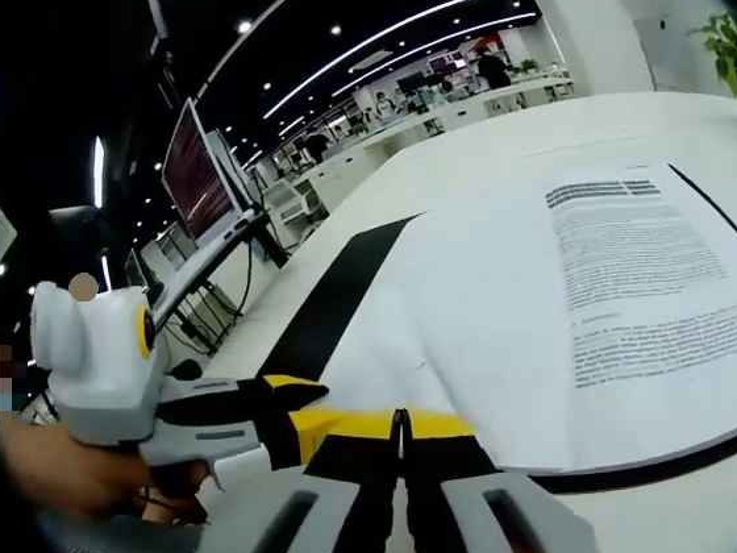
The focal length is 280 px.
Question: is the surface at (500, 261) closer than 12 centimetres to the camera
A) Yes
B) No
Answer: B) No

Question: is the surface at (369, 331) closer than 10 centimetres to the camera
A) No
B) Yes
Answer: A) No

Question: is the surface at (203, 461) closer than 20 centimetres to the camera
A) No
B) Yes
Answer: B) Yes

Question: is the surface at (308, 200) closer than 510 centimetres to the camera
A) No
B) Yes
Answer: B) Yes

Question: is the surface at (377, 300) closer than 10 centimetres to the camera
A) No
B) Yes
Answer: A) No

Question: is the surface at (359, 105) closer than 1000 centimetres to the camera
A) No
B) Yes
Answer: B) Yes

Question: What is the distance between the surface at (377, 300) and the surface at (308, 200), measured point to point?
A) 144.9 centimetres
B) 664.6 centimetres
C) 310.3 centimetres
D) 1423.6 centimetres
Answer: C) 310.3 centimetres

